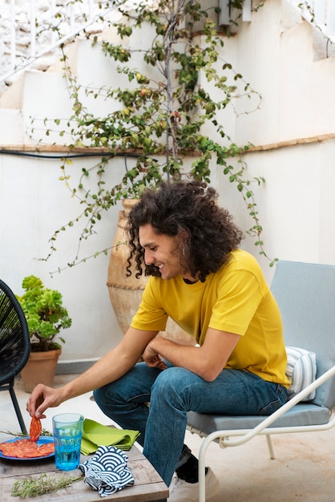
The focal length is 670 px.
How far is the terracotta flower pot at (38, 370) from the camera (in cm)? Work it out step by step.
Opposite edges: (60, 348), (25, 391)
True size ≈ 31.7 cm
Size in pixels = √((60 − 25)² + (391 − 348)²) = 55 px
Distance = focal length × true size ÷ size in pixels = 670 × 31.7 ÷ 55 = 386.2 cm
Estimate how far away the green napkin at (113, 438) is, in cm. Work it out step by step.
Opposite edges: (83, 424), (137, 438)
True size ≈ 15.3 cm
Size in pixels = √((137 − 83)² + (438 − 424)²) = 56 px
Distance = focal length × true size ÷ size in pixels = 670 × 15.3 ÷ 56 = 183.1 cm
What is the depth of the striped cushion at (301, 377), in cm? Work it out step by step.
Opposite edges: (300, 348), (301, 401)
True size ≈ 17.9 cm
Size in pixels = √((301 − 300)² + (401 − 348)²) = 53 px
Distance = focal length × true size ÷ size in pixels = 670 × 17.9 ÷ 53 = 226.3 cm
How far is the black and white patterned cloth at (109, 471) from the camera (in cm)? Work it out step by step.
Opposite edges: (84, 479), (128, 459)
True size ≈ 11.5 cm
Size in pixels = √((128 − 84)² + (479 − 459)²) = 48 px
Distance = focal length × true size ÷ size in pixels = 670 × 11.5 ÷ 48 = 160.5 cm
